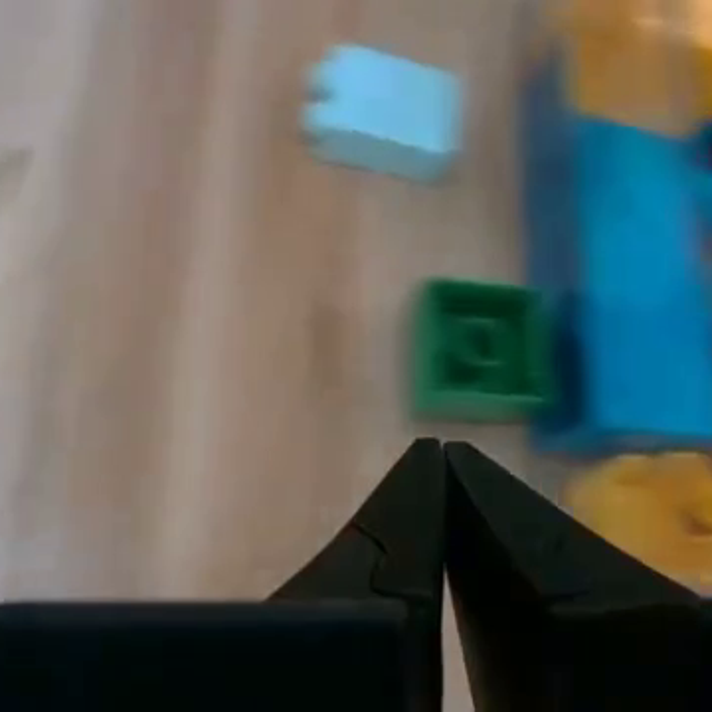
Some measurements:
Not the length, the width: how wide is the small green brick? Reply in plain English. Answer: Around 3.6 cm, I'd say.
